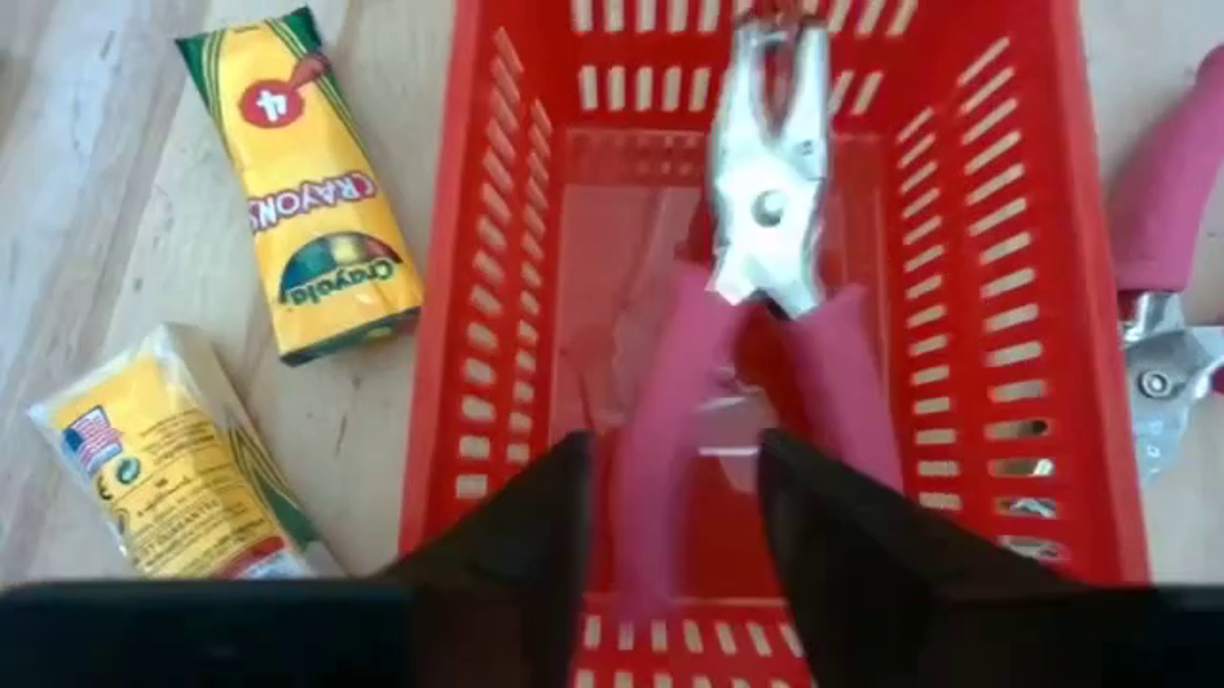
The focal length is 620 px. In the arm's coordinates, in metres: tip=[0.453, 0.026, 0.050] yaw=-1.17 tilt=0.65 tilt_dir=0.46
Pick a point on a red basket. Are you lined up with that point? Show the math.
Red basket: at (486, 287)
Spot straight below the gripper: (665, 472)
Offset right in the picture ~ -0.034 m
Offset up in the picture ~ 0.031 m
Picture right, in the arm's axes = (cos(yaw), sin(yaw)) = (cos(-1.17), sin(-1.17)) = (0.390, -0.921)
Picture up, in the arm's axes = (-sin(yaw), cos(yaw)) = (0.921, 0.390)
Move = offset right * picture right + offset up * picture up = -0.034 * (0.390, -0.921) + 0.031 * (0.921, 0.390) = (0.015, 0.043) m
Target = tip + move = (0.453, 0.026) + (0.015, 0.043) = (0.468, 0.069) m
Distance to move = sqrt(0.015**2 + 0.043**2) = 0.046 m
Lined up (within 0.02 m)? 0.046 >= 0.02, so no
